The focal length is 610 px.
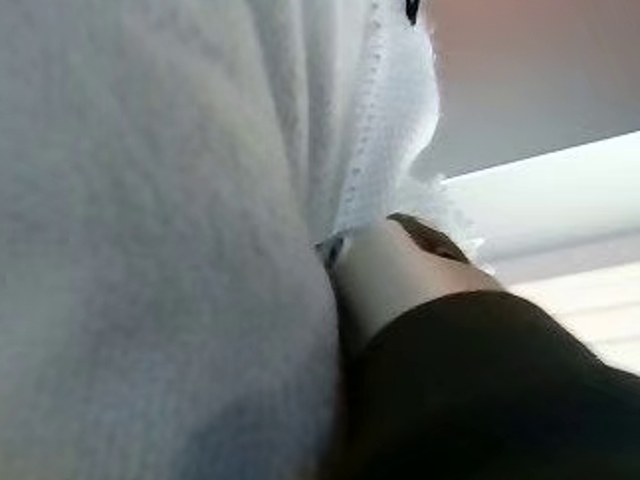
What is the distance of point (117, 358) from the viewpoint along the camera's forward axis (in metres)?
0.055

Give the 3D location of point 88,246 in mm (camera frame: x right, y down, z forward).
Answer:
(-23, 0, 57)

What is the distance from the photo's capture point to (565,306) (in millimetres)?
1488

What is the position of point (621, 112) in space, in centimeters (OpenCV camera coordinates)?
(37.1, -15.5, 90.1)

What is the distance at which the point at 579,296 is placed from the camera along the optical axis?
1481mm

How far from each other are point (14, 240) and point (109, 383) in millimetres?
17

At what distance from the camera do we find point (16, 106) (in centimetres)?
5.8

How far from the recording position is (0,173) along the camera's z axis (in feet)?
0.183

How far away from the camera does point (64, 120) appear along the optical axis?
0.059 m

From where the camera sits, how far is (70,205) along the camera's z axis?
57 mm

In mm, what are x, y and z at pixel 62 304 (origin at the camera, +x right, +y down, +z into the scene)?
(-24, 6, 54)

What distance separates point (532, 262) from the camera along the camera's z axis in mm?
1398

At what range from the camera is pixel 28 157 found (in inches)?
2.25

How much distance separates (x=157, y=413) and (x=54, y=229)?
21mm
